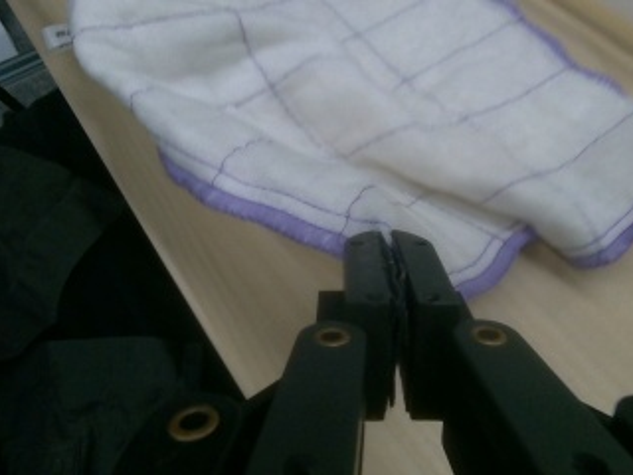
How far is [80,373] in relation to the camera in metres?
0.27

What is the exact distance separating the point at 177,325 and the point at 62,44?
176 mm

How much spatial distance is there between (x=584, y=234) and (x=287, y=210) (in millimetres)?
118

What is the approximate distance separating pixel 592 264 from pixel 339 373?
0.15 metres

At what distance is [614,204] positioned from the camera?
17.1 cm

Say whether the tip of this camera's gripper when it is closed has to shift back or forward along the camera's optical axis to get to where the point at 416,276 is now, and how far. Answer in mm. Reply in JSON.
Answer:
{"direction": "back", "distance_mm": 27}

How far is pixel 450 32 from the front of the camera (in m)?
0.23

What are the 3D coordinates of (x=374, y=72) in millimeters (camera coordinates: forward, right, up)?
(211, 29, 82)

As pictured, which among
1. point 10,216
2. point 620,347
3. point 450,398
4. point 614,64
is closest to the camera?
point 450,398

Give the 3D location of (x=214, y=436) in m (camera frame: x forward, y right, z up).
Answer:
(0.053, -0.012, -0.024)

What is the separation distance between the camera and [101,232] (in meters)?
0.30

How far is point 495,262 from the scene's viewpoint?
170mm

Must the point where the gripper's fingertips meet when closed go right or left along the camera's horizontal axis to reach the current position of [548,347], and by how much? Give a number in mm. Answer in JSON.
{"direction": "right", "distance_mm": 75}

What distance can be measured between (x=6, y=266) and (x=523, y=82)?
0.33 m

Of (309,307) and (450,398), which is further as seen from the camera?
(309,307)

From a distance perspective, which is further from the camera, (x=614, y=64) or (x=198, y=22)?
(x=614, y=64)

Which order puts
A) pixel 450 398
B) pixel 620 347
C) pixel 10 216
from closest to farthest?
pixel 450 398 → pixel 620 347 → pixel 10 216

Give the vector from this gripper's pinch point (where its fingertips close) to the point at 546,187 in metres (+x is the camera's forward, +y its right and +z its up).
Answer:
(0.060, 0.079, 0.027)

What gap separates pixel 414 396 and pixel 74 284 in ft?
0.90

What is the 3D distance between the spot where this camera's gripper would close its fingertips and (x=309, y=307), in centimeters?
7.1

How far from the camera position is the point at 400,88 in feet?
0.68

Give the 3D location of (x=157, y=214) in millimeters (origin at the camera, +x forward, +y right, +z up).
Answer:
(200, -72, 10)

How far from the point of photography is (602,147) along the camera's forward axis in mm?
186

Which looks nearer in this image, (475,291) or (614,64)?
(475,291)

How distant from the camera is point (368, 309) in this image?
0.254ft

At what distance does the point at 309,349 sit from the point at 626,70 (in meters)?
0.26

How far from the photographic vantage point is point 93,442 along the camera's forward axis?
250mm
